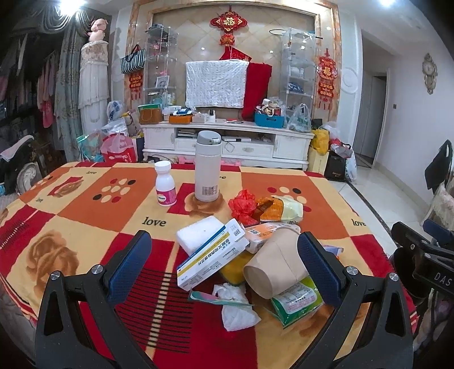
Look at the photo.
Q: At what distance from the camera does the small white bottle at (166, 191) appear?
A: About 40.5 cm.
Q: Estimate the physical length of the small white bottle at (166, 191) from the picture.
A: About 11.3 cm.
